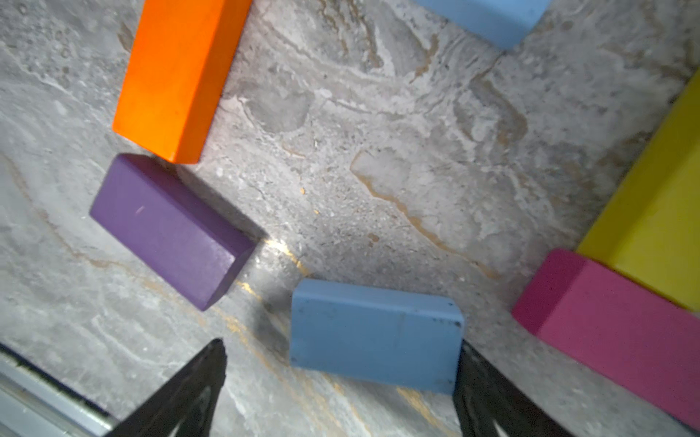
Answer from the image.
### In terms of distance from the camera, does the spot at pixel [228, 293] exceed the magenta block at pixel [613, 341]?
yes

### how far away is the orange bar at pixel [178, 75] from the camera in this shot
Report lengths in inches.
3.4

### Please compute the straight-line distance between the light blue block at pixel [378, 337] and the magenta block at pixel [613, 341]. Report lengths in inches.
2.9

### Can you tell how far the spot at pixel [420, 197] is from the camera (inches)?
3.7

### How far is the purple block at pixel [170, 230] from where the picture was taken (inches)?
3.7

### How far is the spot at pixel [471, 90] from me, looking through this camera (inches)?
3.5

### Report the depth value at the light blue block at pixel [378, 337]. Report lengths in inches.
3.4

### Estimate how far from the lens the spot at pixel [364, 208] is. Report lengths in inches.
3.9

